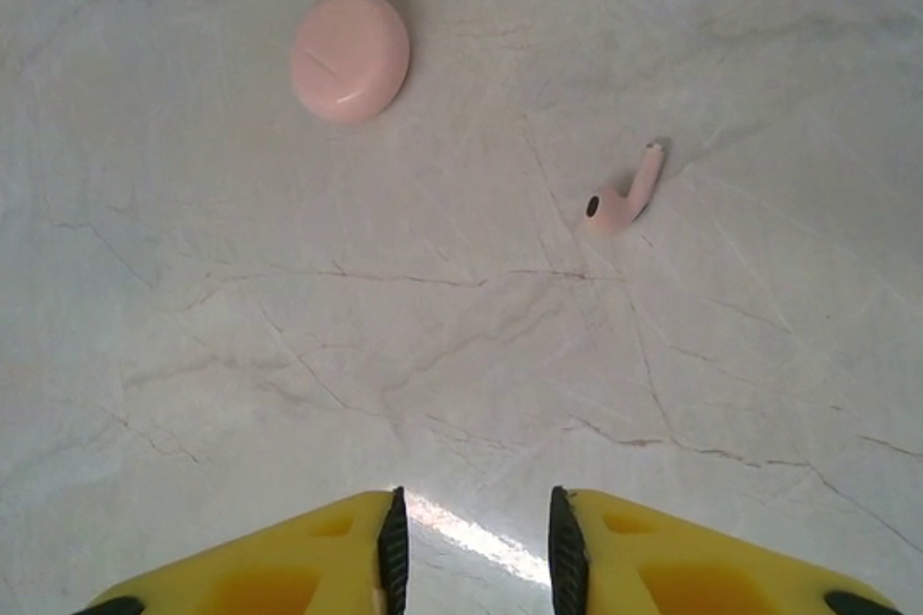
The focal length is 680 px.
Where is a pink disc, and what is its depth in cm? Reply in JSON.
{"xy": [350, 50], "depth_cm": 24.3}
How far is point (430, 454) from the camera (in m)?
0.238
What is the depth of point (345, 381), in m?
0.258
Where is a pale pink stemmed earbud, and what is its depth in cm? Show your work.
Location: (608, 213)
Opposite edges: (592, 227), (664, 161)
Size in the image = √((664 - 592)² + (227 - 161)²) = 98 px
True size ≈ 3.0 cm
Depth = focal length × true size / size in the image = 680 × 3.0 / 98 = 20.8 cm
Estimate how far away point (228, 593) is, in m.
0.069
